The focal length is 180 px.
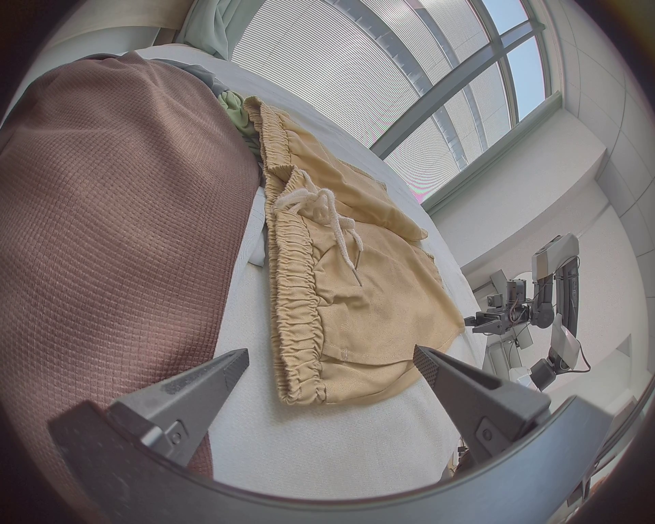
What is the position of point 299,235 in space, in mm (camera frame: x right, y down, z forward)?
(-22, -21, 139)

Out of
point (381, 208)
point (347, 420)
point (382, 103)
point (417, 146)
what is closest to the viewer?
point (347, 420)

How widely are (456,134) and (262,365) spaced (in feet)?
7.022

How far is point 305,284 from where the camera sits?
121 mm

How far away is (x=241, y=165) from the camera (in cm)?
13.5

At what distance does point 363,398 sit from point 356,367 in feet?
0.098

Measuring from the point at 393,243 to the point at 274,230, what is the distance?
20.7 cm

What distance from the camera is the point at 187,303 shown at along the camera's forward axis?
0.063m

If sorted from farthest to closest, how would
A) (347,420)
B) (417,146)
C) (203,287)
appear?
(417,146) > (347,420) > (203,287)

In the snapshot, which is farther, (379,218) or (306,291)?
(379,218)

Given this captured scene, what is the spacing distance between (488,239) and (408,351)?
2.176m

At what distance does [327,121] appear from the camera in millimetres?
754

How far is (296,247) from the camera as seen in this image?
132mm

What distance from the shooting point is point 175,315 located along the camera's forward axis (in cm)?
5.6

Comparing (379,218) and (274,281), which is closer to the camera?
(274,281)

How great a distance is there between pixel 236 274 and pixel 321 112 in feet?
4.531

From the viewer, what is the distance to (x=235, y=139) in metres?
0.147

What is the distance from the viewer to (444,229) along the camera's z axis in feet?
6.074

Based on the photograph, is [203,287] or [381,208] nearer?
[203,287]

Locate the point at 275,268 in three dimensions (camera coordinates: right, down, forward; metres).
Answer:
(-0.036, 0.004, 0.121)

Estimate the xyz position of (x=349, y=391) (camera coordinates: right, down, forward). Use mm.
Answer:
(14, 82, 97)

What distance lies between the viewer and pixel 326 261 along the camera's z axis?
14.5 centimetres

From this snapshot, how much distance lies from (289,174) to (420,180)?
2.005 metres
